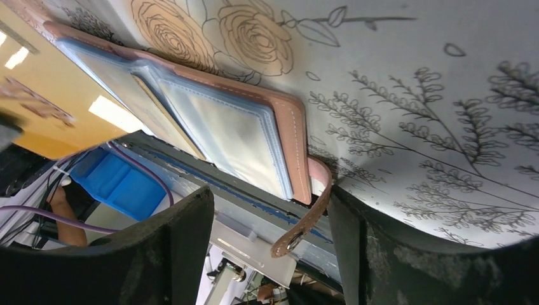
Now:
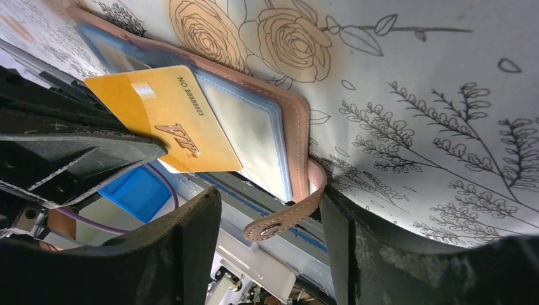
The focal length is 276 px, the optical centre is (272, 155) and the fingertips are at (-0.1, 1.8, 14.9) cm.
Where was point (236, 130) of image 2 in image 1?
[221, 135]
